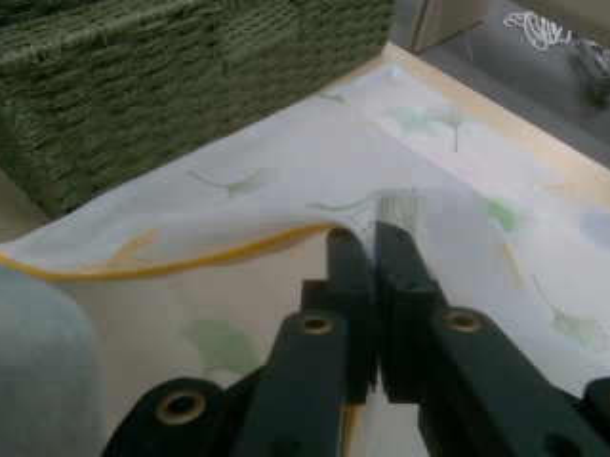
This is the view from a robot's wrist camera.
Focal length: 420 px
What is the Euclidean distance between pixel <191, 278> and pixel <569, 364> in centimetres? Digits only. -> 24.5
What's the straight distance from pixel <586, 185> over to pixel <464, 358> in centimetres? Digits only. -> 38.0
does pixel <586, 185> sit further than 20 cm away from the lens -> Yes
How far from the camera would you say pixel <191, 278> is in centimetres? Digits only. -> 26.9
